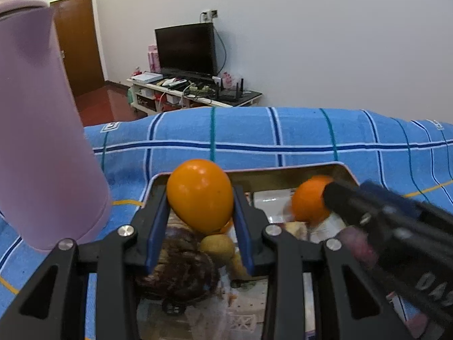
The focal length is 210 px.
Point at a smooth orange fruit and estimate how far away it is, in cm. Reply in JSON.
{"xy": [199, 188], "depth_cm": 9.9}
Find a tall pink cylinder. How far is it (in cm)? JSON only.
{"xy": [46, 158], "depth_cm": 13.1}
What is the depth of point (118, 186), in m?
0.245
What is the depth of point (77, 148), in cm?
16.8
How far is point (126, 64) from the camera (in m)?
2.993
